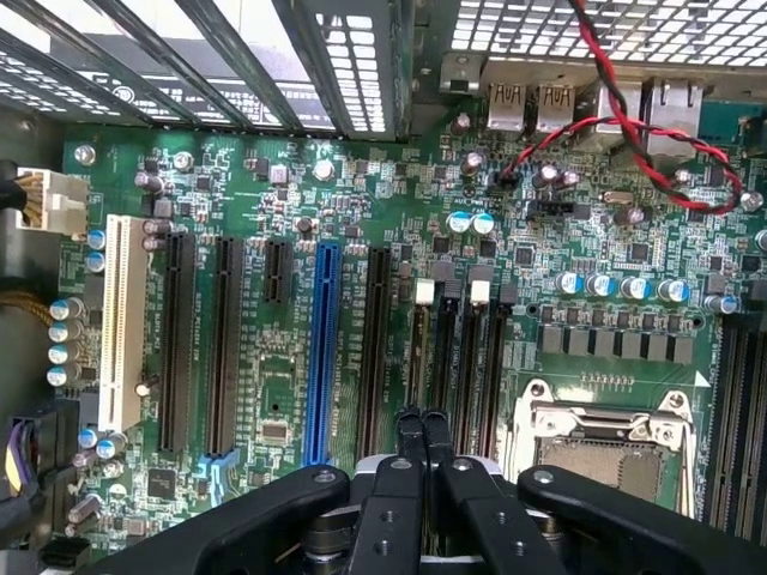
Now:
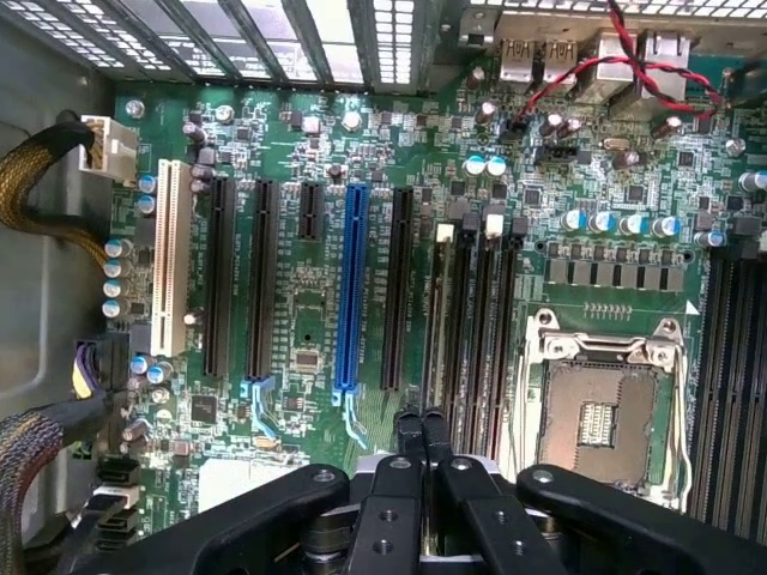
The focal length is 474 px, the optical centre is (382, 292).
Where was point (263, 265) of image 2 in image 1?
[223, 330]
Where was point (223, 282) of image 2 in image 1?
[181, 346]
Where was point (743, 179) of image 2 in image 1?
[760, 236]
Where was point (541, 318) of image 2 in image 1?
[532, 389]
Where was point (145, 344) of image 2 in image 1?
[95, 415]
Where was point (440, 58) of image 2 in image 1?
[423, 98]
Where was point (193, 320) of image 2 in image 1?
[146, 391]
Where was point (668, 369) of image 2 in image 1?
[674, 448]
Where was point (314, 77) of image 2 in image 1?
[279, 122]
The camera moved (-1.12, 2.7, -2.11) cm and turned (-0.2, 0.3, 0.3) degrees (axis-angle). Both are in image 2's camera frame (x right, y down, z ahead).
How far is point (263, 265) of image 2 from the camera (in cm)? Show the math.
In image 1: (223, 330)
Lens distortion: small
Corrected for the turn = (223, 330) rotated by (0.2, -0.3, -0.3) degrees = (220, 329)
Shift in y = 329 - 265 = 64 px
Pixels from centre = 329 - 292 = 37 px
Depth = (focal length * move down - pixels from centre * move ahead) / shift = (474 * 2.7 - 37 * (-2.11)) / 64 = (1279.8 - (-78.07)) / 64 = 1357.87 / 64 = 21.2 cm
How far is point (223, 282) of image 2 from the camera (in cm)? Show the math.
In image 1: (181, 346)
Lens distortion: small
Corrected for the turn = (181, 346) rotated by (0.2, -0.3, -0.3) degrees = (178, 346)
Shift in y = 346 - 282 = 64 px
Pixels from centre = 346 - 292 = 54 px
Depth = (focal length * move down - pixels from centre * move ahead) / shift = (474 * 2.7 - 54 * (-2.11)) / 64 = (1279.8 - (-113.94)) / 64 = 1393.74 / 64 = 21.8 cm
